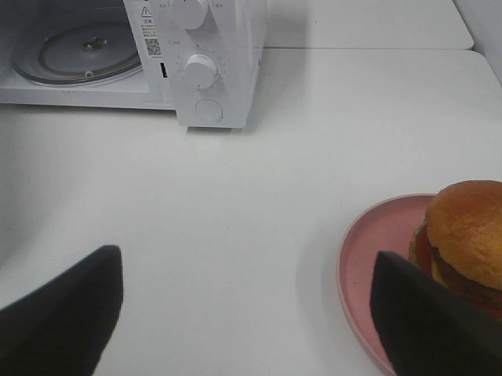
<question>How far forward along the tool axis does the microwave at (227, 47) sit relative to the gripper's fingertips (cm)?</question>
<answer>37.2 cm from the fingertips.</answer>
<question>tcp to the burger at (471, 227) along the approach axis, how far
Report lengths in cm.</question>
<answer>Approx. 12.5 cm.</answer>
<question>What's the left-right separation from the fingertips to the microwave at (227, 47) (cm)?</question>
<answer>Roughly 2.4 cm left.</answer>
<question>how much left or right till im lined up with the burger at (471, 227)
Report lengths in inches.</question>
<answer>5.4 in right.</answer>
